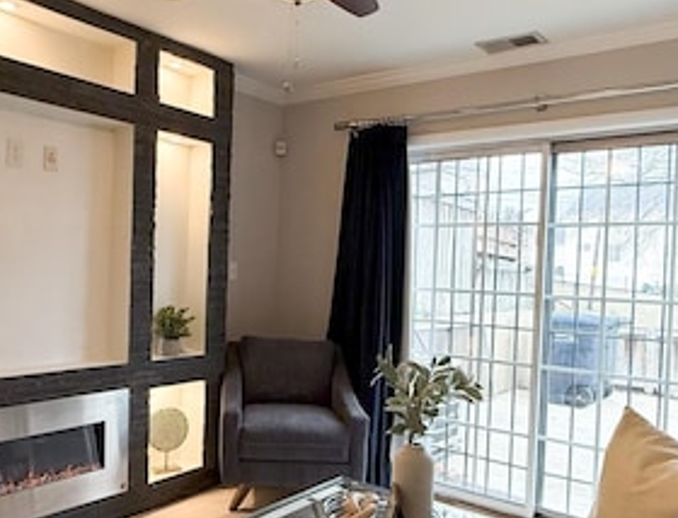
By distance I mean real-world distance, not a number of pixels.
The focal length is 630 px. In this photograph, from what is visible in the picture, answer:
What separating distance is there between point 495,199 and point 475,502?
71.4 inches

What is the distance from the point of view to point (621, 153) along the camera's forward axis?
11.7 ft

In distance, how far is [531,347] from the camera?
3.75 meters

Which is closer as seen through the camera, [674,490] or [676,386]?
[674,490]

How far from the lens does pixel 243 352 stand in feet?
12.9

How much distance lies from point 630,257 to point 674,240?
22 cm

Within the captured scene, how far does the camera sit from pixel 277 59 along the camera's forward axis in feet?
12.7

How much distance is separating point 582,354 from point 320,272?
1688 millimetres

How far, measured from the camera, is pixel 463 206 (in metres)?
4.04

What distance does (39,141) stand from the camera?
3048 millimetres

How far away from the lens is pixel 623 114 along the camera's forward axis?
3.40 meters

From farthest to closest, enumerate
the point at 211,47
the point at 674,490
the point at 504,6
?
1. the point at 211,47
2. the point at 504,6
3. the point at 674,490

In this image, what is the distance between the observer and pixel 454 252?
4.06m

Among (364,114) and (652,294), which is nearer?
(652,294)

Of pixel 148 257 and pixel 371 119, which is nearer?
pixel 148 257

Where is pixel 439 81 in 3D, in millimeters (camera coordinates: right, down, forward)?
(583, -1072, 3964)

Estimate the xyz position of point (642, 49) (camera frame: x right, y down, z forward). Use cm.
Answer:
(150, -104, 339)

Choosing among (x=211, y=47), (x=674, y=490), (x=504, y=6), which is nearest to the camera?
(x=674, y=490)

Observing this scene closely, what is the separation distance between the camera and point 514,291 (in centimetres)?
382

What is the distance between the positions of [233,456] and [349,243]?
1532mm

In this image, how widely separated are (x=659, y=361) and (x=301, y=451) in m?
1.92

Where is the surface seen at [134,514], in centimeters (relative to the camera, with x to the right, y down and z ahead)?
(-112, 139, 328)

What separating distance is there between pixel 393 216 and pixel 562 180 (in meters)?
0.97
